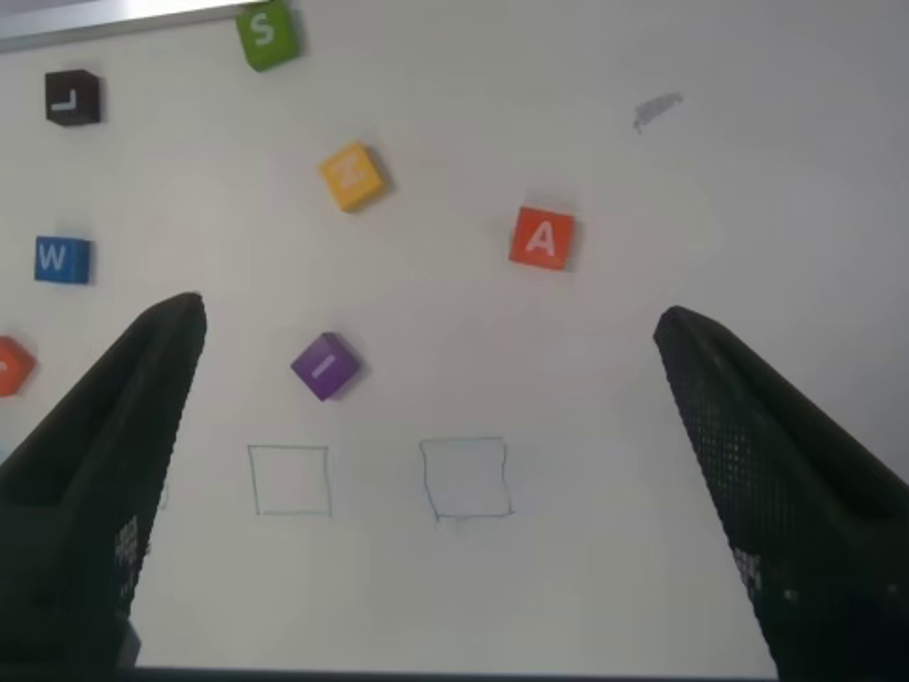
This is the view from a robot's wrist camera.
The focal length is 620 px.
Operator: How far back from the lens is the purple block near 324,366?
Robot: 0.364 m
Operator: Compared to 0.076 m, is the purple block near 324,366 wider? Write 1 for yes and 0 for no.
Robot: 0
